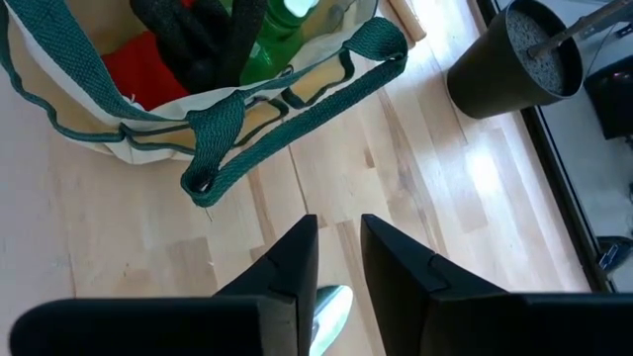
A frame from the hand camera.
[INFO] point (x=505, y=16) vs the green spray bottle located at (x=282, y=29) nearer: The green spray bottle located at (x=282, y=29).
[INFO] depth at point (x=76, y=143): 23.4 cm.
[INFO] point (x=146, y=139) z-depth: 16.2 cm.
